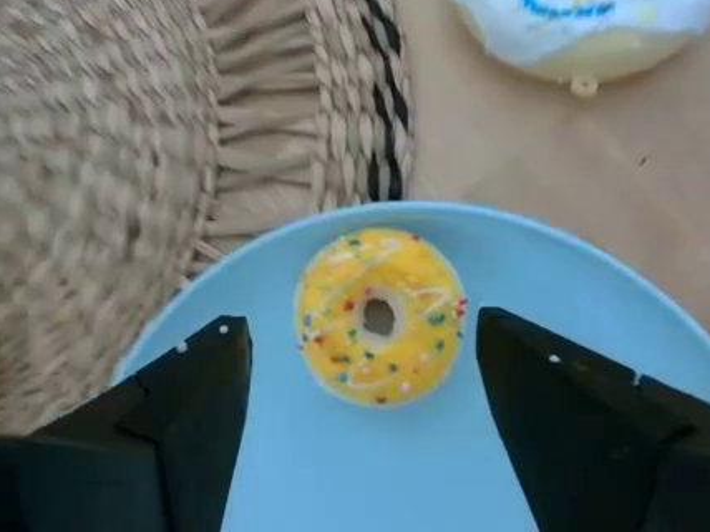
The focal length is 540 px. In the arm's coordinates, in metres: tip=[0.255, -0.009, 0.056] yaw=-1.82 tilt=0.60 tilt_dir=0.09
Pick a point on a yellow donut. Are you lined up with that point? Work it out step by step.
Yellow donut: pixel (380, 277)
Spot straight below the gripper: (386, 338)
Offset right in the picture ≈ -0.001 m
Offset up in the picture ≈ 0.015 m
Picture right, in the arm's axes = (cos(yaw), sin(yaw)) = (cos(-1.82), sin(-1.82)) = (-0.247, -0.969)
Picture up, in the arm's axes = (-sin(yaw), cos(yaw)) = (0.969, -0.247)
Move = offset right × picture right + offset up × picture up = -0.001 × (-0.247, -0.969) + 0.015 × (0.969, -0.247) = (0.015, -0.003) m
New position = tip + move = (0.255, -0.009) + (0.015, -0.003) = (0.270, -0.012) m
Length of the move = √(0.015² + (-0.003)²) = 0.015 m
Lined up (within 0.02 m)? 0.015 < 0.02, so yes
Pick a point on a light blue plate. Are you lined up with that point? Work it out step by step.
Light blue plate: pixel (350, 468)
Spot straight below the gripper: (386, 338)
Offset right in the picture ≈ -0.013 m
Offset up in the picture ≈ -0.035 m
Picture right, in the arm's axes = (cos(yaw), sin(yaw)) = (cos(-1.82), sin(-1.82)) = (-0.247, -0.969)
Picture up, in the arm's axes = (-sin(yaw), cos(yaw)) = (0.969, -0.247)
Move = offset right × picture right + offset up × picture up = -0.013 × (-0.247, -0.969) + (-0.035) × (0.969, -0.247) = (-0.031, 0.021) m
New position = tip + move = (0.255, -0.009) + (-0.031, 0.021) = (0.224, 0.012) m
Length of the move = √((-0.031)² + 0.021²) = 0.037 m
Lined up (within 0.02 m)? 0.037 ≥ 0.02, so no
